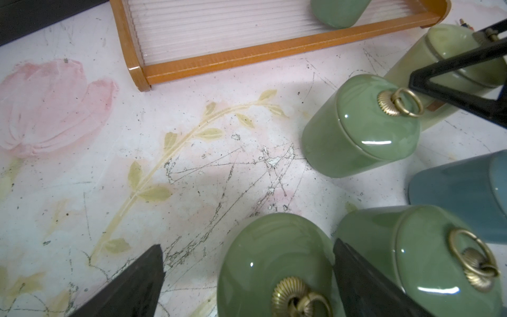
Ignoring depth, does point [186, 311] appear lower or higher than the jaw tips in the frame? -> Lower.
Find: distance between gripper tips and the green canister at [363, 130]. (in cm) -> 11.6 centimetres.
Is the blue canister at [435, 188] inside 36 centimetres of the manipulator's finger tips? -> Yes.
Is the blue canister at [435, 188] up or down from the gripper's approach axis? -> Down.
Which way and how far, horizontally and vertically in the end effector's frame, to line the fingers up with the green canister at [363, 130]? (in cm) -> Right by 8.6 centimetres; up by 4.2 centimetres.
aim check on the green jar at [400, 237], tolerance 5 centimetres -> No.
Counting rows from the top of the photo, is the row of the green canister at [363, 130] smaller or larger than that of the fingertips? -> Smaller.
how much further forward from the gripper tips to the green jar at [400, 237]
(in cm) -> 1.6 centimetres.
